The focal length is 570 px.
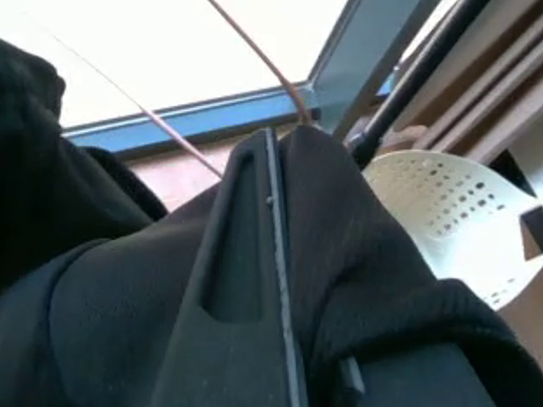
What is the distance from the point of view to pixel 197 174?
1.481 m

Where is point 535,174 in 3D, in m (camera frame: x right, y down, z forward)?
(0.693, -0.078, 1.527)

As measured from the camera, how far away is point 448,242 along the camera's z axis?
4.684 feet

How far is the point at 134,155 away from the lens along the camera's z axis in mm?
1450

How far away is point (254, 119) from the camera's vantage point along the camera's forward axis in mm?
1556

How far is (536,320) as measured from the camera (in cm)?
149.2

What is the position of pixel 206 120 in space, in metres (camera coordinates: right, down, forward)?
(-0.178, -0.225, 1.519)

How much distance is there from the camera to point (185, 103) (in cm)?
153.0

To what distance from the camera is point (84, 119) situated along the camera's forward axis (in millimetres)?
1435

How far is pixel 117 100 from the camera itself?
4.814 feet

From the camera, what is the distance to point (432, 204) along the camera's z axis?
1413 mm

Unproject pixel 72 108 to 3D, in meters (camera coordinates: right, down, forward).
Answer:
(-0.512, -0.245, 1.421)
